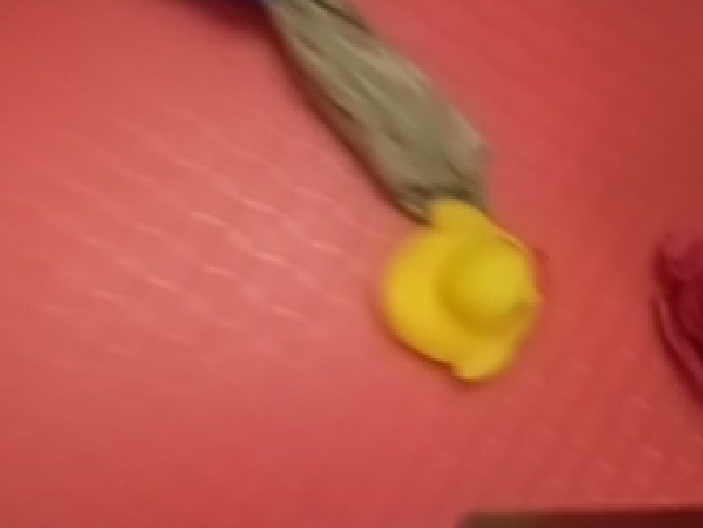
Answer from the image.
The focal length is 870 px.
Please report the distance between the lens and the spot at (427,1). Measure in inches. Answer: 7.8 in
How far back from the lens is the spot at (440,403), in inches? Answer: 7.3 in
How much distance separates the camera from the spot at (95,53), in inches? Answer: 7.4 in
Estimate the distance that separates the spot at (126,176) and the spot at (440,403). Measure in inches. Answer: 3.2 in
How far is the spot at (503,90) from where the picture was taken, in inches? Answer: 7.7 in
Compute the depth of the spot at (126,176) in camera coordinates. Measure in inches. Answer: 7.3 in
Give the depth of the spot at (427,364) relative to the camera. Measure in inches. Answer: 7.3 in
